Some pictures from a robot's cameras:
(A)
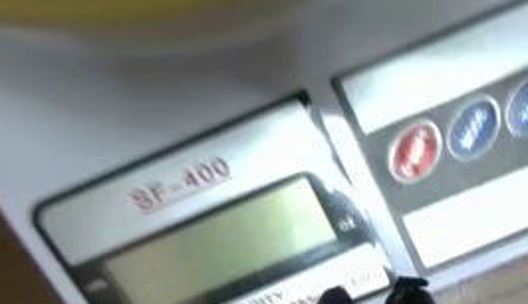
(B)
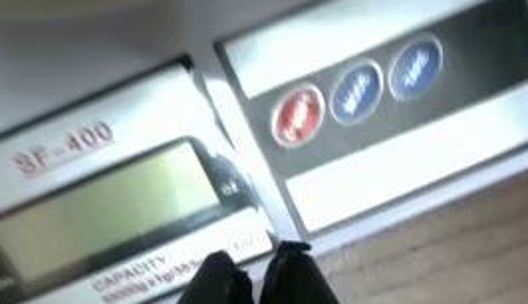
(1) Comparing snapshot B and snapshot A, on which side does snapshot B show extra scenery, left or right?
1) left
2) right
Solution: 2
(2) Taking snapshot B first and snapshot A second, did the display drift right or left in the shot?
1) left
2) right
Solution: 2
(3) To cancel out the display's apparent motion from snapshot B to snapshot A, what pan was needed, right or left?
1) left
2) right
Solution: 2
